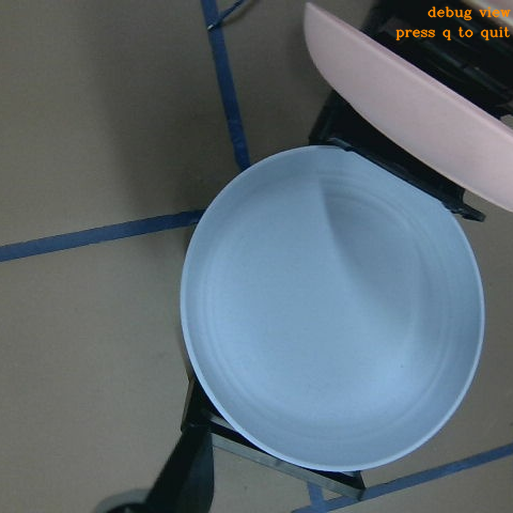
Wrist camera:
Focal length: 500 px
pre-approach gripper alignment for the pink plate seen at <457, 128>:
3.8 cm to the right, 10.2 cm up
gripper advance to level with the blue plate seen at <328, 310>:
18.5 cm
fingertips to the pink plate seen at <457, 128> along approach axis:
3.6 cm
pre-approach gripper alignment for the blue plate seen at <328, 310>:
0.9 cm to the left, 0.1 cm up
